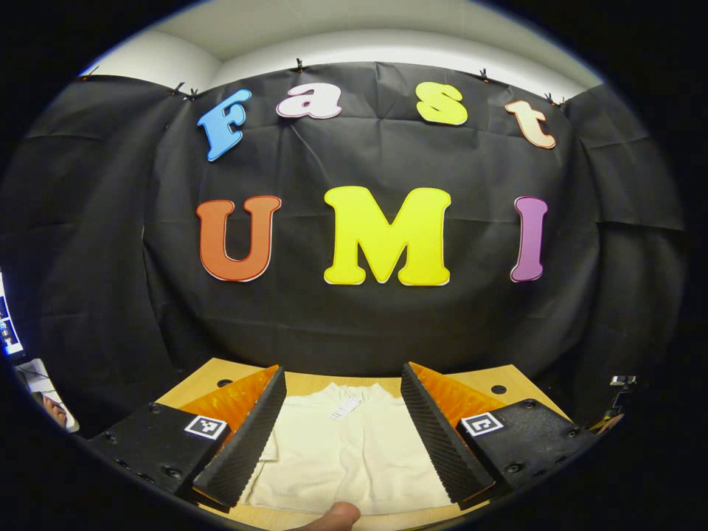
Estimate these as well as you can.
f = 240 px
Query: So how far away from us is point x=400, y=243 in this picture in inches? Use a full sentence.
Result: The depth of point x=400, y=243 is 24.4 inches.
Query: So how far away from us is point x=380, y=216 in this picture in inches? Use a full sentence.
Result: The depth of point x=380, y=216 is 24.3 inches.
Query: So how far away from us is point x=462, y=289 in this picture in inches? Use a full sentence.
Result: The depth of point x=462, y=289 is 24.3 inches.
Query: So how far away from us is point x=349, y=226 in this picture in inches? Use a full sentence.
Result: The depth of point x=349, y=226 is 24.6 inches.
Query: So how far away from us is point x=255, y=294 in this picture in inches? Use a full sentence.
Result: The depth of point x=255, y=294 is 25.9 inches.
Query: So how far away from us is point x=540, y=250 in this picture in inches? Use a full sentence.
Result: The depth of point x=540, y=250 is 23.2 inches.
Query: Measure point x=202, y=290 to point x=349, y=226, straight line. (in inches) Use a full sentence.
Result: Measured in 3D, the distance from point x=202, y=290 to point x=349, y=226 is 21.2 inches.
